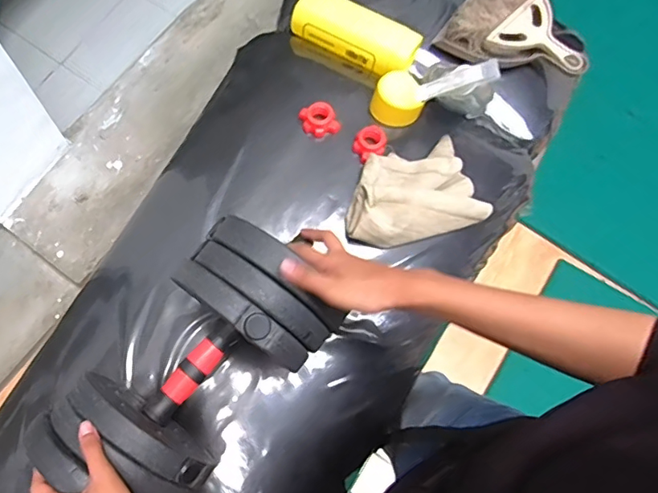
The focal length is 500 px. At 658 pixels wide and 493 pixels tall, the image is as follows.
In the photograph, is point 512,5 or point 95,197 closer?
point 512,5

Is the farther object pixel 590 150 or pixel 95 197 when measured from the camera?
pixel 590 150

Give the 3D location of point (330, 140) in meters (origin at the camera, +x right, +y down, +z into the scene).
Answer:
(-0.005, -0.138, 0.711)

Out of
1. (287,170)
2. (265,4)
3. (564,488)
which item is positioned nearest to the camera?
(564,488)

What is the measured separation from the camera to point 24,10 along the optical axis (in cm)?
168.0

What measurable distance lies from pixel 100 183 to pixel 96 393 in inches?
37.87

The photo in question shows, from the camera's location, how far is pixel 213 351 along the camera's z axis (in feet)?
1.732

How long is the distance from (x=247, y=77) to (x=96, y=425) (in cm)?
53.4

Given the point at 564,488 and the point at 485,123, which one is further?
the point at 485,123

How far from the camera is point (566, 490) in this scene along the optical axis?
0.245m

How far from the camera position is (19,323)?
1.149 meters

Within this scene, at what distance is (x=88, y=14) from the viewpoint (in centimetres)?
183.8

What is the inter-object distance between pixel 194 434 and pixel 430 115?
539 millimetres

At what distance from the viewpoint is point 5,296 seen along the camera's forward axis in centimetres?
116.9

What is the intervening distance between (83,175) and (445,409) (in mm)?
1088

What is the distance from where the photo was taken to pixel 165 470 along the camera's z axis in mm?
439

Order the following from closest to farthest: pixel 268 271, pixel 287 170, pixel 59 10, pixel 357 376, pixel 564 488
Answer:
1. pixel 564 488
2. pixel 268 271
3. pixel 357 376
4. pixel 287 170
5. pixel 59 10

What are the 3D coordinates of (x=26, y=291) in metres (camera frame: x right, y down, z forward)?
(-0.787, 0.114, 1.182)

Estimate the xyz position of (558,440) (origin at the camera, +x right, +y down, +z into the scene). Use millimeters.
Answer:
(117, 103, 280)

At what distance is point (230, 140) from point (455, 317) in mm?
406

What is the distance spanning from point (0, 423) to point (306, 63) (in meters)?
0.664

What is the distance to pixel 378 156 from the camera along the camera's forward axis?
2.235 ft

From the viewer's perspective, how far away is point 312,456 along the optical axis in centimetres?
60.4
